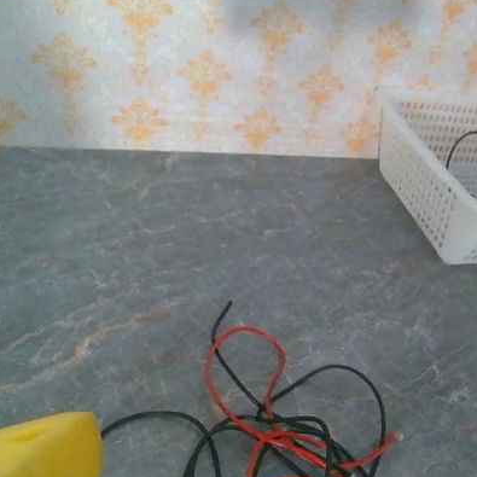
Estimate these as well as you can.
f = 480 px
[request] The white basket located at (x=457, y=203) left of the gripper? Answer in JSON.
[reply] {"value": false}
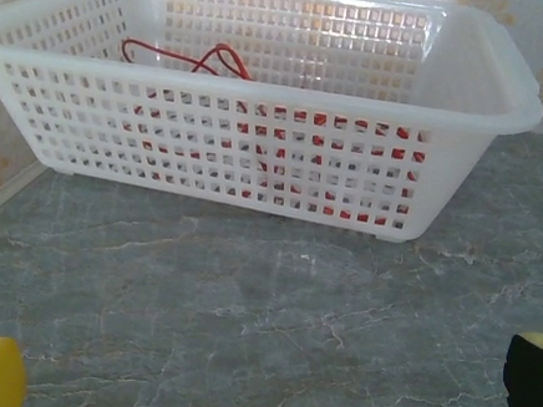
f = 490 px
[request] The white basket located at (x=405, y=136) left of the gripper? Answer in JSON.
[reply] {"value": false}
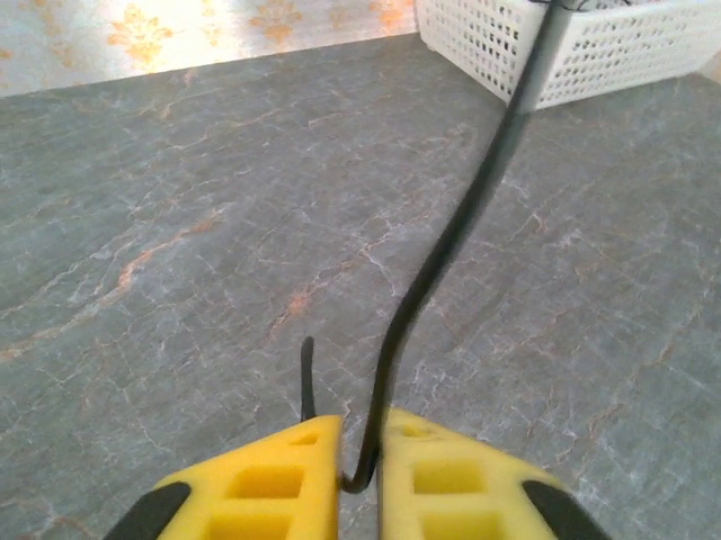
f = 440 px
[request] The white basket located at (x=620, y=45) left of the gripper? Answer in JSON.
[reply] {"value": false}
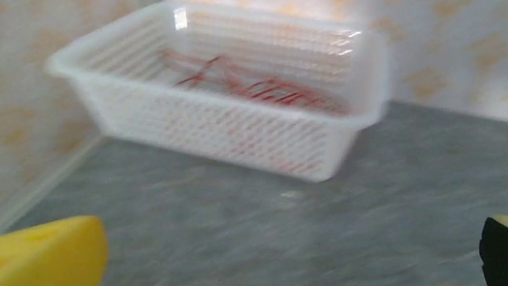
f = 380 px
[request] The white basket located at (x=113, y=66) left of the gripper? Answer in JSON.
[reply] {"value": true}
